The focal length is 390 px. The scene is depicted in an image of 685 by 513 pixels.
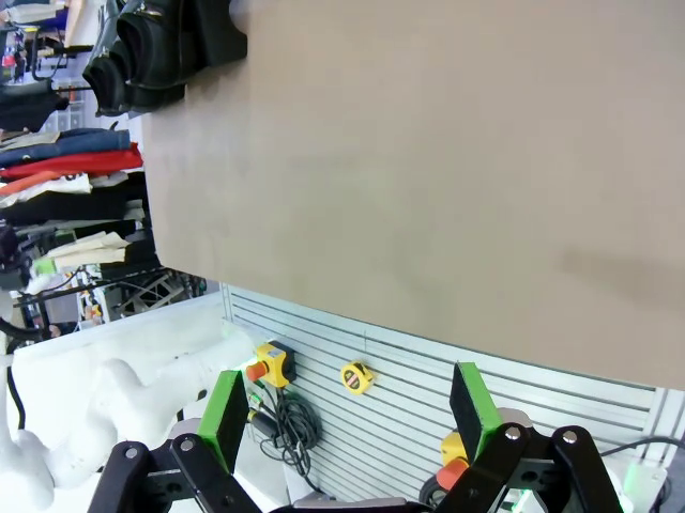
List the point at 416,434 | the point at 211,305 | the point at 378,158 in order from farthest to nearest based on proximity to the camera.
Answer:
the point at 211,305 → the point at 416,434 → the point at 378,158

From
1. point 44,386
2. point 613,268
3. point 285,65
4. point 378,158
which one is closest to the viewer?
point 613,268

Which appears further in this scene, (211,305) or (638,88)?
(211,305)

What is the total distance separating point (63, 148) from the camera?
1.31 metres

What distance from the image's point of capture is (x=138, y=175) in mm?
1689

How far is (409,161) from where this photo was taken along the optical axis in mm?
376

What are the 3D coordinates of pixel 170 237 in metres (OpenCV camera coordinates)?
(-0.410, -0.062, 0.859)

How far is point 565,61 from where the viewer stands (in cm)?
24.4

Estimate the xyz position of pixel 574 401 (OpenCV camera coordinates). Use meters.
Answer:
(0.304, 0.181, 0.424)

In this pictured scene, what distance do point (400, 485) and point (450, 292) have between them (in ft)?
1.74

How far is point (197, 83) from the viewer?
637 millimetres

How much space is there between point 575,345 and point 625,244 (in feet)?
0.33

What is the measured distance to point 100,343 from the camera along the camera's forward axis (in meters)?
1.55

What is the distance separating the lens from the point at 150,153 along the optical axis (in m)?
0.87

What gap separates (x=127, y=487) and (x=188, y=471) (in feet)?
0.06

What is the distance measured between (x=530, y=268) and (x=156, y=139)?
2.785ft

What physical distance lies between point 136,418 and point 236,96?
663 millimetres

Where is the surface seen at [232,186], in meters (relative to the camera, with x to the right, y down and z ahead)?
(-0.182, -0.128, 0.615)

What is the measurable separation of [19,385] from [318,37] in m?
1.74

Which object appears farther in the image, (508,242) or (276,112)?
(276,112)

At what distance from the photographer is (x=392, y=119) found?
376 millimetres

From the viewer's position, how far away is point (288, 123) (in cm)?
48.6
